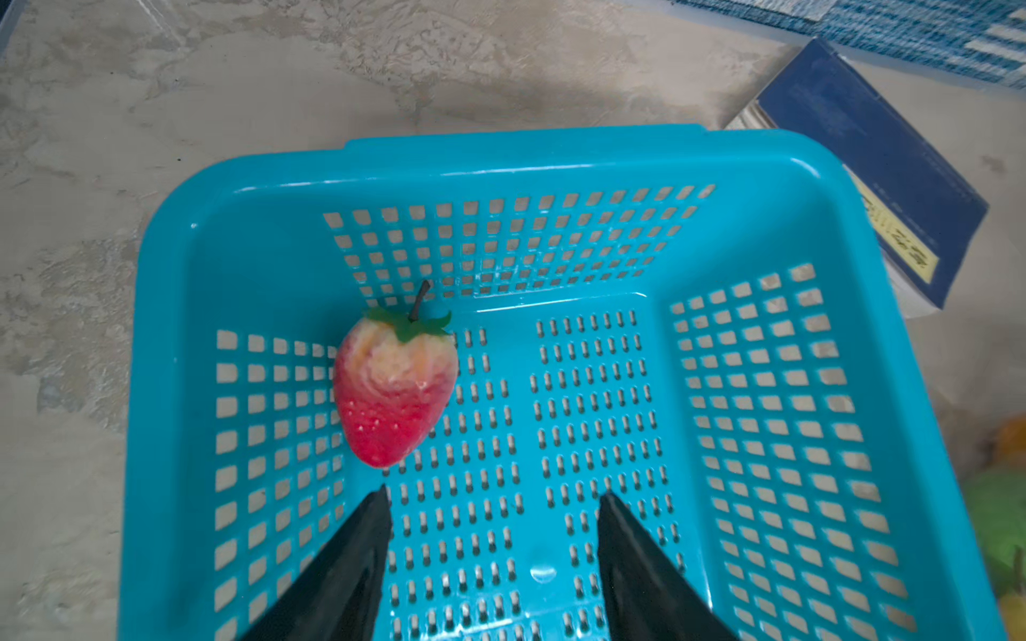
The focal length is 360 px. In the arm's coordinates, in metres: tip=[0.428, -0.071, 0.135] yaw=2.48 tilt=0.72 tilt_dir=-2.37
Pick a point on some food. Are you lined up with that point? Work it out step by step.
Food: pixel (397, 366)
Going straight down, the gripper lands at: (465, 458)
Gap right in the picture ≈ -0.034 m
Gap up in the picture ≈ 0.043 m
Picture right, in the arm's axes = (cos(yaw), sin(yaw)) = (cos(2.48), sin(2.48)) = (-0.789, 0.614)
Picture up, in the arm's axes = (-sin(yaw), cos(yaw)) = (-0.614, -0.789)
Move = gap right × picture right + gap up × picture up = -0.034 × (-0.789, 0.614) + 0.043 × (-0.614, -0.789) = (0.000, -0.055) m
Goal = tip + move = (0.428, -0.071) + (0.000, -0.055) = (0.428, -0.126) m
Length of the move = √(0.000² + (-0.055)²) = 0.055 m
Lined up (within 0.02 m)? 0.055 ≥ 0.02, so no
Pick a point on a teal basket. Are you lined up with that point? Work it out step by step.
Teal basket: pixel (653, 270)
Going straight down, the gripper lands at: (465, 458)
Gap right in the picture ≈ 0.109 m
Gap up in the picture ≈ 0.099 m
Picture right, in the arm's axes = (cos(yaw), sin(yaw)) = (cos(2.48), sin(2.48)) = (-0.789, 0.614)
Picture up, in the arm's axes = (-sin(yaw), cos(yaw)) = (-0.614, -0.789)
Move = gap right × picture right + gap up × picture up = 0.109 × (-0.789, 0.614) + 0.099 × (-0.614, -0.789) = (-0.147, -0.011) m
Goal = tip + move = (0.428, -0.071) + (-0.147, -0.011) = (0.281, -0.082) m
Length of the move = √((-0.147)² + (-0.011)²) = 0.147 m
Lined up (within 0.02 m)? 0.147 ≥ 0.02, so no
